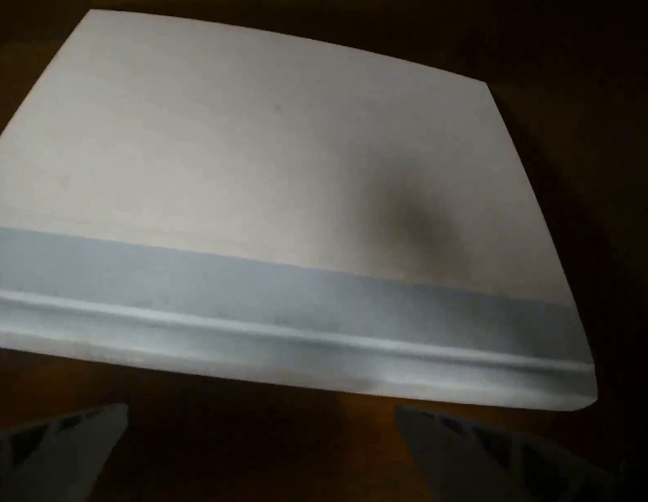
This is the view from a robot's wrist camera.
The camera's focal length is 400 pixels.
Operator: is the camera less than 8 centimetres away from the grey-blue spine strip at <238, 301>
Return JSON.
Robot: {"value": false}
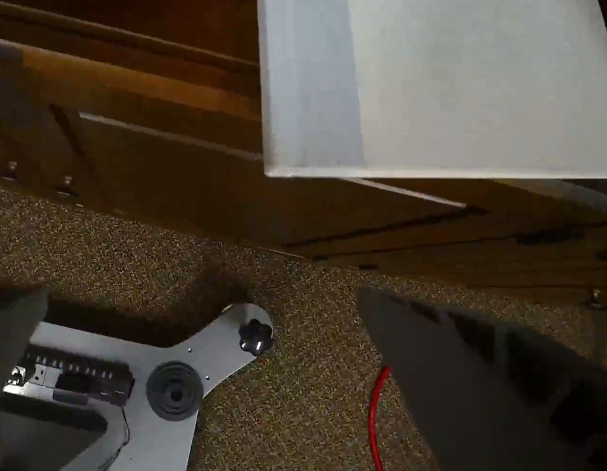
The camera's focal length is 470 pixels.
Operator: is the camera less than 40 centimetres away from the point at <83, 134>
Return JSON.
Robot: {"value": true}
